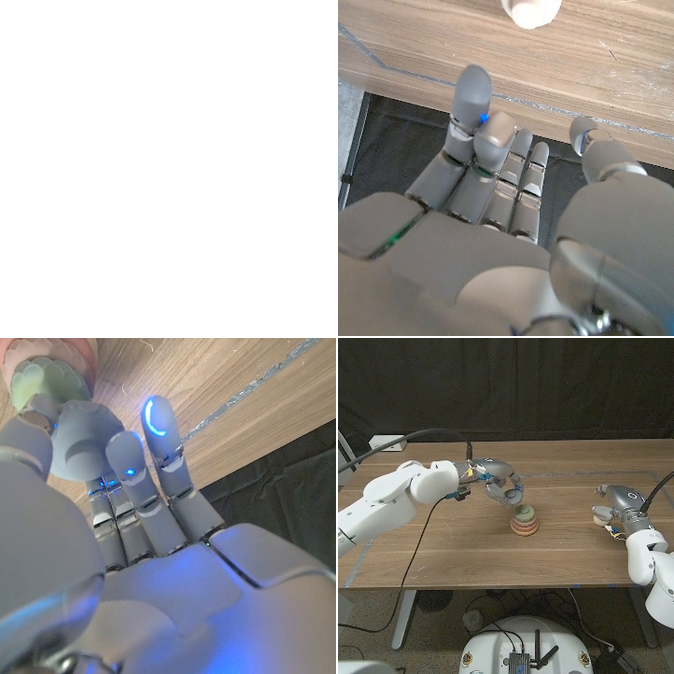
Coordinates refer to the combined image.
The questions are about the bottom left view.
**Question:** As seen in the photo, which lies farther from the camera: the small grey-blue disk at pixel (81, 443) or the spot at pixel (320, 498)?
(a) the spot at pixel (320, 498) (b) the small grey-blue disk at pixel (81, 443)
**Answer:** a

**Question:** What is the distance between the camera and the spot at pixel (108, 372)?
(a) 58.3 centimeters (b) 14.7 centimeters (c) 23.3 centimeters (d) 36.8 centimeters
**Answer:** c

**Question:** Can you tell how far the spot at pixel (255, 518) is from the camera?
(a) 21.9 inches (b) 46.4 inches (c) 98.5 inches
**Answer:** a

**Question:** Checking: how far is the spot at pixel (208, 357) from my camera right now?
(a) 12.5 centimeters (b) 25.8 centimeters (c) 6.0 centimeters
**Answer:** b

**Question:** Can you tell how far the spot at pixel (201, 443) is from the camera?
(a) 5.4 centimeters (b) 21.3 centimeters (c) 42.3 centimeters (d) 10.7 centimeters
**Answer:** c

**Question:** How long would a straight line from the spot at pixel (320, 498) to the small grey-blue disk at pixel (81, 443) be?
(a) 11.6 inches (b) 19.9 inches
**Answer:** b

